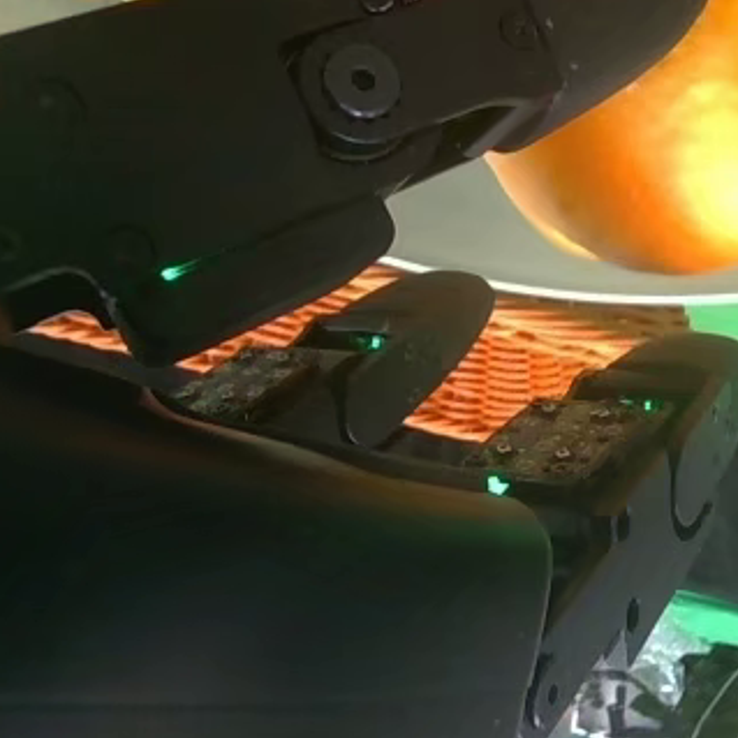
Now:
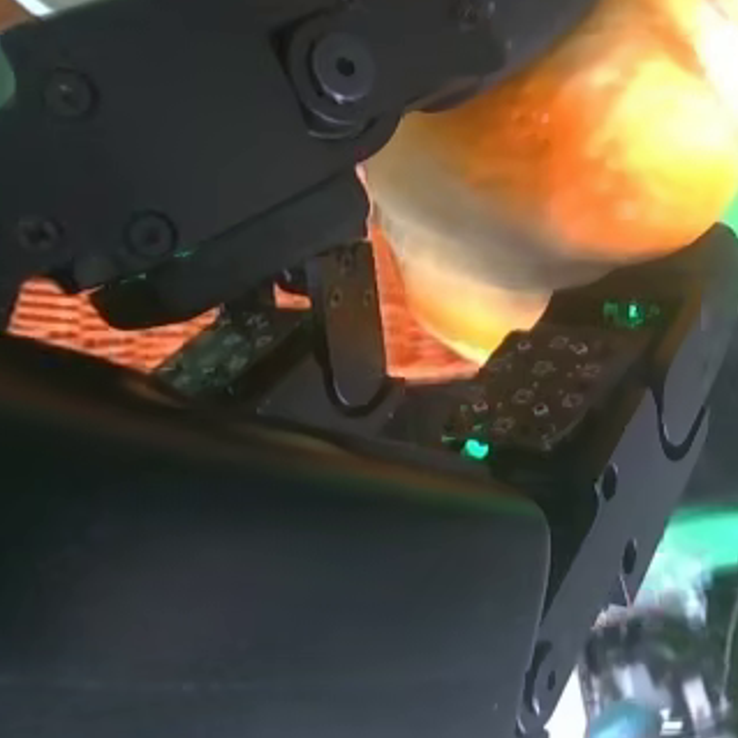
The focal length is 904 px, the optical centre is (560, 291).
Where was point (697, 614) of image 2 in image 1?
[672, 692]
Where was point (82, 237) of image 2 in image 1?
on the gripper
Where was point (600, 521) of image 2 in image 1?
on the gripper
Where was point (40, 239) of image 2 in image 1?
on the gripper
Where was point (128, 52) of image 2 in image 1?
on the gripper
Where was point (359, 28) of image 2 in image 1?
on the gripper
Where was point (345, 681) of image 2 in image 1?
on the gripper
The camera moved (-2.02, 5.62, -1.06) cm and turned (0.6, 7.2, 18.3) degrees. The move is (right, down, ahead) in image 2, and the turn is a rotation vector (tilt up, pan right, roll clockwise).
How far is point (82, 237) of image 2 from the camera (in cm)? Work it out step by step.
In image 1: it moves with the camera, so can't triangulate
Depth by eye ≈ 6.8 cm
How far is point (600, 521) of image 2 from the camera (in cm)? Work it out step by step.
In image 1: it moves with the camera, so can't triangulate
Depth by eye ≈ 9.6 cm
